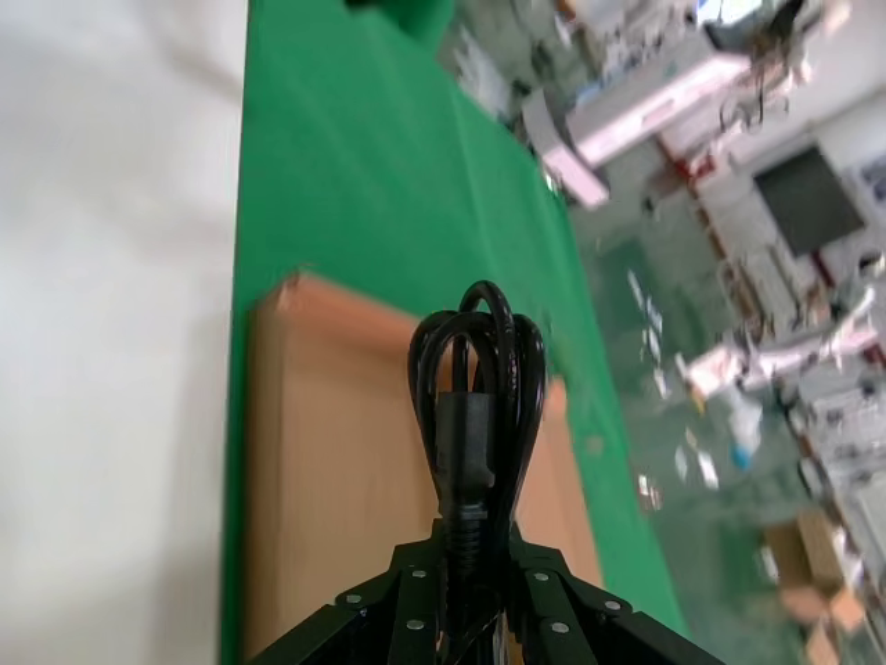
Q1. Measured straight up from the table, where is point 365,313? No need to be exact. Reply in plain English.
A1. Its height is 4 centimetres.

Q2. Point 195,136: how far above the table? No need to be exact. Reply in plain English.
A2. It's 0 centimetres up.

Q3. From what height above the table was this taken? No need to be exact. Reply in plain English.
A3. It's 26 centimetres up.

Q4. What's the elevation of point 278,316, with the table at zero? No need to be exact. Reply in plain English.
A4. Its height is 3 centimetres.

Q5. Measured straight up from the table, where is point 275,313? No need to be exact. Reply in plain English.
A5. It's 3 centimetres up.

